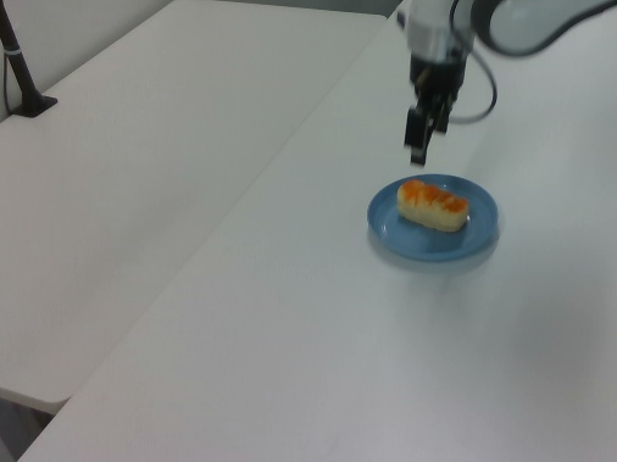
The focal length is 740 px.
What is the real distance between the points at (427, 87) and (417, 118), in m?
0.044
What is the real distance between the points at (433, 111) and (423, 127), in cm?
3.8
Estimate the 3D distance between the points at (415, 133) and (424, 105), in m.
0.040
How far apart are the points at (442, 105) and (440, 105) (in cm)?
0.2
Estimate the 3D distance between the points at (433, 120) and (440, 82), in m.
0.062
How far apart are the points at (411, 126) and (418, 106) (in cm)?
2.8
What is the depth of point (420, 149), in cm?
99.5
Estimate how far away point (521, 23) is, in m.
0.799
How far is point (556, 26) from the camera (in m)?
0.806
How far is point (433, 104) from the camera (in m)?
0.992
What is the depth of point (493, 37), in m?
0.820
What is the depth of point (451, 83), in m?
0.975
